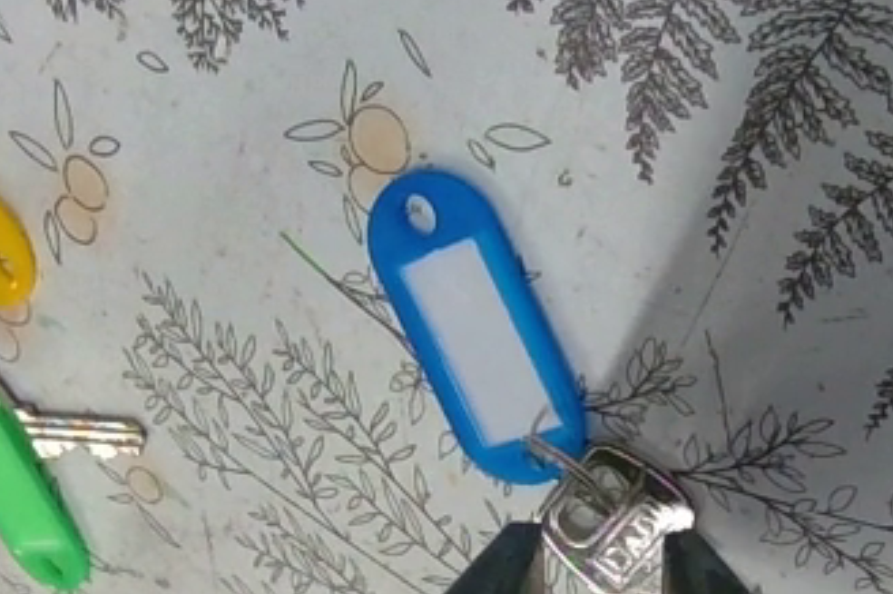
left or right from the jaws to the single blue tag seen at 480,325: left
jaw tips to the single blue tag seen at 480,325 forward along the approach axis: 0.027 m
